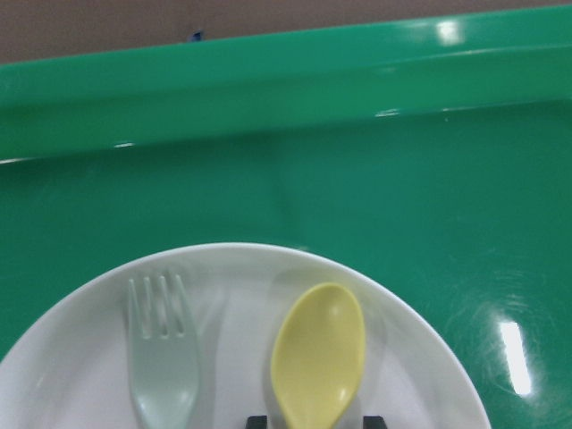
Q: How much distance separates the camera from the green tray at (x=358, y=180)?
A: Its depth is about 16.3 cm.
Q: How much distance separates the camera from the white plate at (x=407, y=357)?
A: Its depth is about 15.3 cm.
Q: How much distance separates the camera from the pale grey-green fork at (x=163, y=357)?
A: Its depth is about 15.1 cm.
